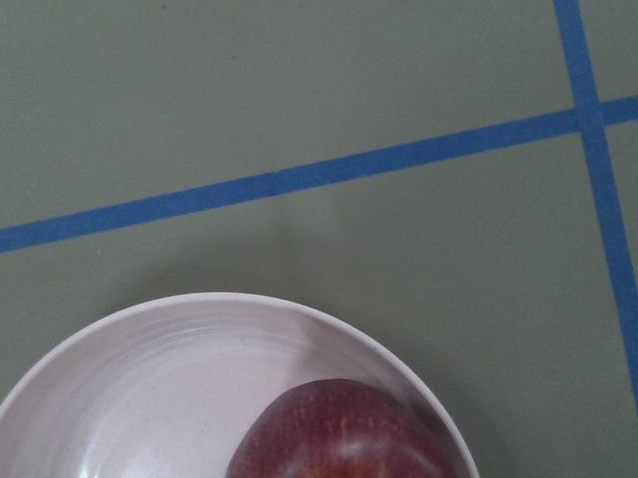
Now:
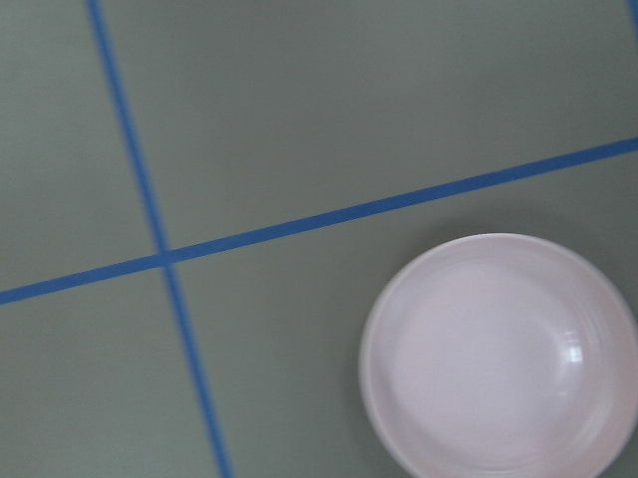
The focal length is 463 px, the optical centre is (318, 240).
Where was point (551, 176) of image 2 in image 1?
[364, 184]
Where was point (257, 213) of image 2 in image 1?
out of view
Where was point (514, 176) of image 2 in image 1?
[297, 182]
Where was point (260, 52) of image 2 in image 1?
out of view
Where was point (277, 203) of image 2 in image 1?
out of view
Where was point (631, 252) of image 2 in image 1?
[507, 330]
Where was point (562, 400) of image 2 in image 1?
out of view
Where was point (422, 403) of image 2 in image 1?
out of view
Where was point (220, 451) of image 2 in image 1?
out of view
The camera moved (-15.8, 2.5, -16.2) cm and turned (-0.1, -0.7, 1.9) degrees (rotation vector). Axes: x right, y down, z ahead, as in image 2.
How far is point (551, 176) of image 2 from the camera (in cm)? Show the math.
Match in image 1: (364, 184)
Lens distortion: small
Corrected for the turn = (364, 184) rotated by (0.1, 0.7, -1.9) degrees = (368, 182)
Shift in x = 368 - 551 = -183 px
Pixels from centre = 368 - 318 = 50 px
Depth = (focal length * move right - pixels from centre * move ahead) / shift = (463 * (-15.8) - 50 * (-16.2)) / (-183) = (-7315.4 - (-810)) / (-183) = -6505.4 / (-183) = 35.5 cm
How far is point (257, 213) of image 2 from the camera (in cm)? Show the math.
Match in image 1: out of view, so can't triangulate
Depth ≈ 36.2 cm
